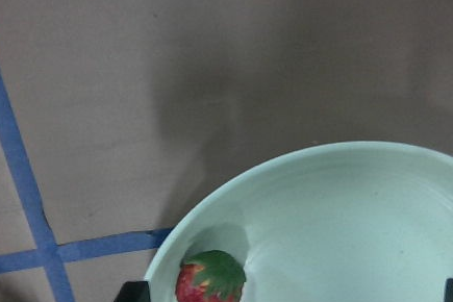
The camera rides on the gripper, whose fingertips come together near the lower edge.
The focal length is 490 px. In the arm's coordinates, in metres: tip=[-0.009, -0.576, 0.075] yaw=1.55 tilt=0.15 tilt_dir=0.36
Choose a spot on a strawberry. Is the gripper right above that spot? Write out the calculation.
Strawberry: pixel (209, 282)
Where the gripper would land: (281, 206)
Offset right in the image ≈ -0.032 m
Offset up in the image ≈ -0.026 m
Image right, in the arm's axes = (cos(yaw), sin(yaw)) = (cos(1.55), sin(1.55)) = (0.021, 1.000)
Image up, in the arm's axes = (-sin(yaw), cos(yaw)) = (-1.000, 0.021)
Move = offset right × image right + offset up × image up = -0.032 × (0.021, 1.000) + (-0.026) × (-1.000, 0.021) = (0.025, -0.033) m
Target = tip + move = (-0.009, -0.576) + (0.025, -0.033) = (0.016, -0.609) m
Distance to move = √(0.025² + (-0.033)²) = 0.041 m
Lined up (within 0.02 m)? 0.041 ≥ 0.02, so no
